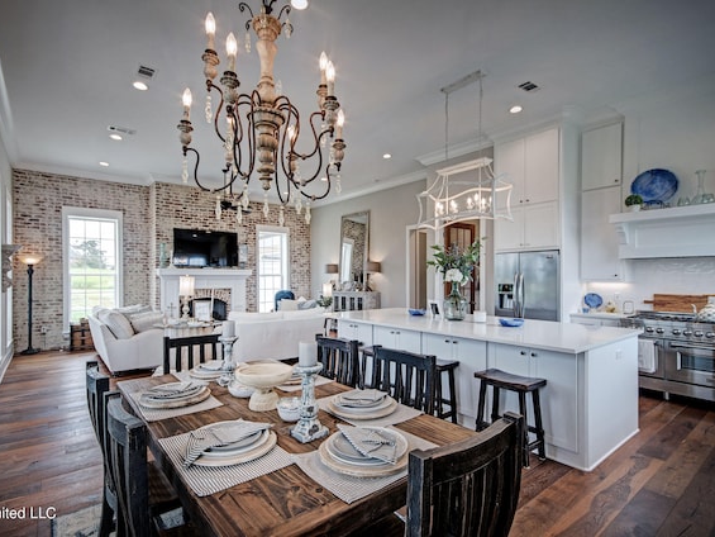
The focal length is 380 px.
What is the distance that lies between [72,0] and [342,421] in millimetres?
3352

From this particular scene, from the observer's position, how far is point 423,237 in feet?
25.6

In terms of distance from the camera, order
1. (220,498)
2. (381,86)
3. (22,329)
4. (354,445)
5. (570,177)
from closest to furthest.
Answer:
(220,498) → (354,445) → (381,86) → (570,177) → (22,329)

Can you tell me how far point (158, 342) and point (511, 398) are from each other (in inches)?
173

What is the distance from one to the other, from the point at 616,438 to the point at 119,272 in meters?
8.12

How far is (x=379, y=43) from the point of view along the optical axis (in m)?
3.21

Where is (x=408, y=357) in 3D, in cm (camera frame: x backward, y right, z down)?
(-210, 27, 49)

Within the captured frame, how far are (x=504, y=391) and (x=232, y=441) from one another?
230cm

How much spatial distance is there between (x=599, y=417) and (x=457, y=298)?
148cm

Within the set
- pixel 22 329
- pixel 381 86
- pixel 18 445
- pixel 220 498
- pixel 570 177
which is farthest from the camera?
pixel 22 329

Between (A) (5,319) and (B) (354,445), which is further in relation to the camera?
(A) (5,319)

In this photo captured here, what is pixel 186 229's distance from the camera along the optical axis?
792cm

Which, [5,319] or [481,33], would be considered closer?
[481,33]

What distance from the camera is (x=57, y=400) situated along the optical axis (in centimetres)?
399

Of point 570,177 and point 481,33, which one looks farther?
point 570,177

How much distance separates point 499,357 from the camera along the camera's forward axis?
296cm

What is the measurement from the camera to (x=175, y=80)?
12.5 feet

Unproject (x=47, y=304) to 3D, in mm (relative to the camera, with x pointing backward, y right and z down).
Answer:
(-6748, -5520, 644)

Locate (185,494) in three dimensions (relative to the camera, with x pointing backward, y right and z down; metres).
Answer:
(-1.10, -0.50, 0.65)

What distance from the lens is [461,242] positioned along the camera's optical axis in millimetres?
8058

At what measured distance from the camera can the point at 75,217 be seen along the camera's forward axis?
23.2 ft

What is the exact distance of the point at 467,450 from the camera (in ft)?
2.95

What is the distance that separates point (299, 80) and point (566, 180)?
3385 millimetres
